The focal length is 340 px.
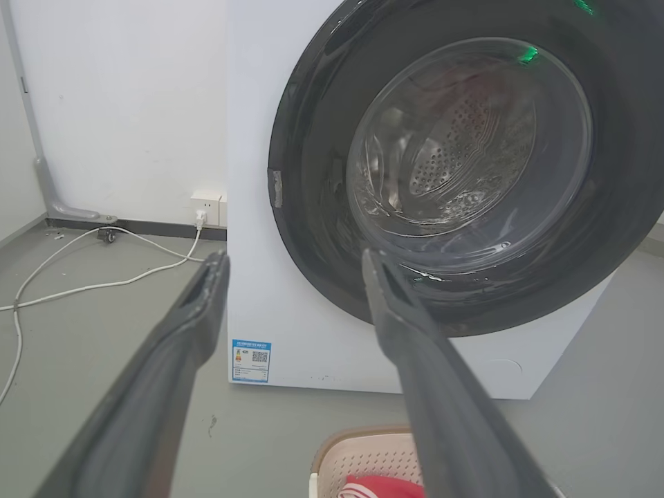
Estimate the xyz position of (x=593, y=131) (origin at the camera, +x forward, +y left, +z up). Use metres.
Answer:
(0.414, -0.312, 0.141)

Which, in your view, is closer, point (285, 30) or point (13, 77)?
point (285, 30)

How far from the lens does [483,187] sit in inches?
19.95

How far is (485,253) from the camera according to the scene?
0.517 meters

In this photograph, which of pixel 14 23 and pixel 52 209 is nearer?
pixel 14 23

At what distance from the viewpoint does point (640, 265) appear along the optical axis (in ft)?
4.401

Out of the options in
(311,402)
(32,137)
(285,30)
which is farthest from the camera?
(32,137)

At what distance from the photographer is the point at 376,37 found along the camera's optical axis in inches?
13.71

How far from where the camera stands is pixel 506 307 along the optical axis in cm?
51.8

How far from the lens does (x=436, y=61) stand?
15.30 inches

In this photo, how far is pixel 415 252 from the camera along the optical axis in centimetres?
52.2

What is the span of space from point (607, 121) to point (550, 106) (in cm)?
6.3

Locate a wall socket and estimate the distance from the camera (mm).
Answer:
(206, 205), 1103 mm

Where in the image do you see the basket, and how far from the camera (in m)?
(358,452), 0.493 m

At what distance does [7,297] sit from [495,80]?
1.161 metres

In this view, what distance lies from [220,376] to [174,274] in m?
0.420

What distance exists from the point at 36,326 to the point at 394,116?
909mm

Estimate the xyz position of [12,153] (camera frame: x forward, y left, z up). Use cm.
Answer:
(86.5, 91.2, 27.4)

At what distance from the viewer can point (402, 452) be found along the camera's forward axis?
0.510 meters
